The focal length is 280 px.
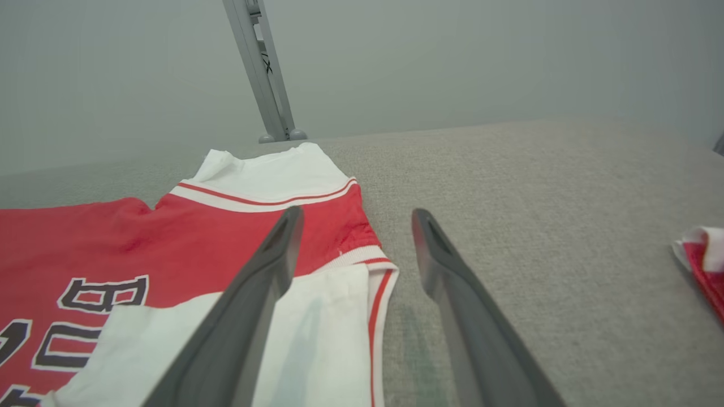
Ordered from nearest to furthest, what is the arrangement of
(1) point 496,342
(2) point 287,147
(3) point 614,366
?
(1) point 496,342 < (3) point 614,366 < (2) point 287,147

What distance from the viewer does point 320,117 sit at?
2.022 feet

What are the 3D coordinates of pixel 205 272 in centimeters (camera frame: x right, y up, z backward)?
(-9.4, -4.4, -16.8)

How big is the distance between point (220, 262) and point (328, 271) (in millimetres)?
72

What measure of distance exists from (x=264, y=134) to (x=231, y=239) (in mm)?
496

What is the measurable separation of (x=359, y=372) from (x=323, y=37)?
55.6 cm

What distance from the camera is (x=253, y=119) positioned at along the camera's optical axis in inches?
24.01

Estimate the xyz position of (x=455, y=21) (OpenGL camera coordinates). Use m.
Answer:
(0.171, 0.321, -0.487)

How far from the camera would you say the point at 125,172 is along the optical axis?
0.317 m

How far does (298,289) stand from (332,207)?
0.210 ft

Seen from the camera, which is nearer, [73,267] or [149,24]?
[73,267]

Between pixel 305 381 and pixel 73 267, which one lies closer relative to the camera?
pixel 305 381

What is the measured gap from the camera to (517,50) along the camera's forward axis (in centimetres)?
50.6

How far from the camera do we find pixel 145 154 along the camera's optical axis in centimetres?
67.2

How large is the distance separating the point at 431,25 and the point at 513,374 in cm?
57.1

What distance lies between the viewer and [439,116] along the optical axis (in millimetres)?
595

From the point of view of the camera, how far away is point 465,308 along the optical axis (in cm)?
6.9

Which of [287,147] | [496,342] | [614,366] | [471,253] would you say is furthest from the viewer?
[287,147]

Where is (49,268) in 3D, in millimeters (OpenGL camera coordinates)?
(-220, -49, -185)

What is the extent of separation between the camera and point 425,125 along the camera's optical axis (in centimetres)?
60.9

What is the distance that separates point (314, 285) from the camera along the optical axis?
15.0 cm

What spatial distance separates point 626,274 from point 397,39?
1.659 ft

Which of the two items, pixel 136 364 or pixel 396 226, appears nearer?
pixel 136 364
